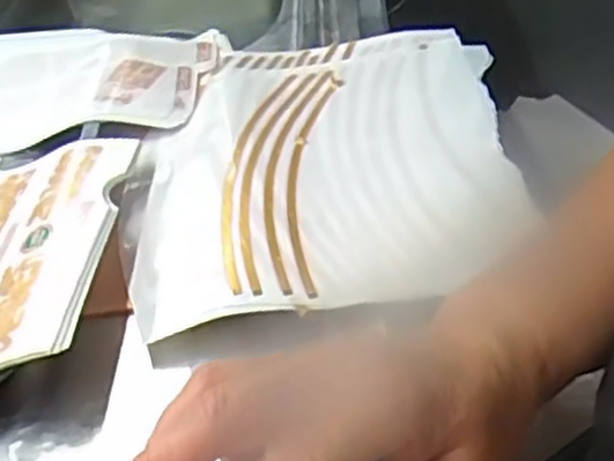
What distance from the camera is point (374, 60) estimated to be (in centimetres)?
60.7

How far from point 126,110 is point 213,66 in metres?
0.081

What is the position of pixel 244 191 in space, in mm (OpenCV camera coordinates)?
(-37, -23, 493)

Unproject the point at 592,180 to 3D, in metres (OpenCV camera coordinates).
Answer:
(0.134, -0.023, 0.387)

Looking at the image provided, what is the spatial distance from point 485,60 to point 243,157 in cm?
19.8

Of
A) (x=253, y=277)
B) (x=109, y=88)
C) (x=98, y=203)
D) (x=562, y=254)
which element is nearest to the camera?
(x=562, y=254)

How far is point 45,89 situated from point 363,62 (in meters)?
0.242

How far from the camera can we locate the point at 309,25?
0.687m

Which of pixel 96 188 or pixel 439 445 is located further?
pixel 96 188

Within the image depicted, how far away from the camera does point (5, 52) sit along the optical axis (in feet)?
2.181

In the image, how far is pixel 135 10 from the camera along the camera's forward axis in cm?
95.9

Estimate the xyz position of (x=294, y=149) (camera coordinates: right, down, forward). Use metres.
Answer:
(-0.008, -0.052, 0.534)

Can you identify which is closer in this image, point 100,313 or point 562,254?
point 562,254

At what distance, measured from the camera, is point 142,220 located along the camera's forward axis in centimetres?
51.6

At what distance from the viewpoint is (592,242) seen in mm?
341

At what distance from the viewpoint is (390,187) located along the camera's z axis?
500mm

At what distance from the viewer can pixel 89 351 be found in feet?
1.454

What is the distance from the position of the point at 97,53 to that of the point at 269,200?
0.230 meters

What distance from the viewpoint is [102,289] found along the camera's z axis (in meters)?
0.462

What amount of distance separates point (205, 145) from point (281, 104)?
6.4cm

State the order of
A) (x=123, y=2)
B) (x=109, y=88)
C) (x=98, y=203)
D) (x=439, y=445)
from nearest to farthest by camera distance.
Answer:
(x=439, y=445)
(x=98, y=203)
(x=109, y=88)
(x=123, y=2)

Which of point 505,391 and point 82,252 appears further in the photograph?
point 82,252

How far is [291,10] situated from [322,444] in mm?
526
